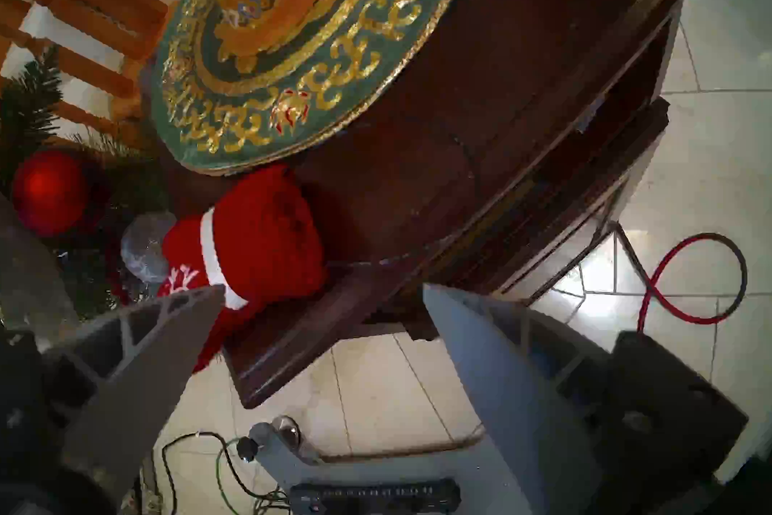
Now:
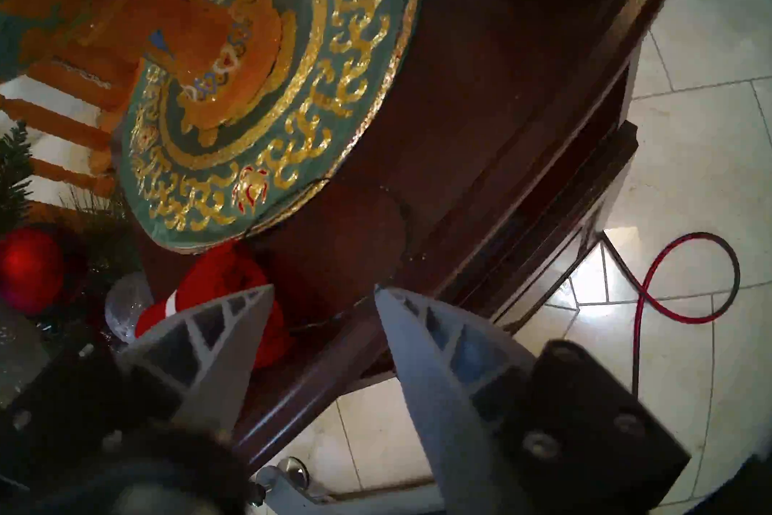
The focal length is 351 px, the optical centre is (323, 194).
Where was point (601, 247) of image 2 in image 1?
[614, 237]
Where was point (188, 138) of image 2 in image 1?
[224, 66]
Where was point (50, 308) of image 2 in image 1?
[69, 233]
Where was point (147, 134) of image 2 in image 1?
[180, 65]
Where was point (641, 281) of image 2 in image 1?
[650, 275]
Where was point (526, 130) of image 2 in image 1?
[580, 57]
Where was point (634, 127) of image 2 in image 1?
[666, 104]
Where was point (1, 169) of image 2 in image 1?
[30, 92]
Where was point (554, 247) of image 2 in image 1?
[577, 215]
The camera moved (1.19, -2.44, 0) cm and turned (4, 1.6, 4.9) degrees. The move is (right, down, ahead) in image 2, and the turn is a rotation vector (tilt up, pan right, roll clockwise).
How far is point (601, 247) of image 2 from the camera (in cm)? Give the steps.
Match in image 1: (614, 237)
Lens distortion: too large to triangulate
Estimated depth ~ 61.4 cm
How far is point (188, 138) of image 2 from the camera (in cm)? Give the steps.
Match in image 1: (224, 66)
Lens distortion: small
With the camera's turn undone = (224, 66) rotated by (-4, -1.6, -4.9) degrees = (206, 101)
Disparity in y = 101 - 138 = -37 px
Pixels from centre = 101 - 194 = -93 px
Depth = (focal length * move down - pixels from centre * move ahead) / disparity = (351 * (-2.44) - (-93) * 0) / (-37) = (-856.44 - 0) / (-37) = -856.44 / (-37) = 23.1 cm
